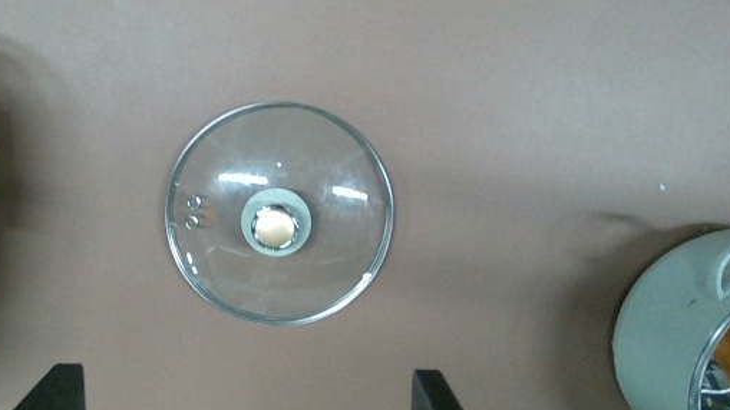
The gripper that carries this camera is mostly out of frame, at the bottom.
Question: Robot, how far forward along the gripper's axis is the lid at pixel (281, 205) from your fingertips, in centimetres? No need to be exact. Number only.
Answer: 39

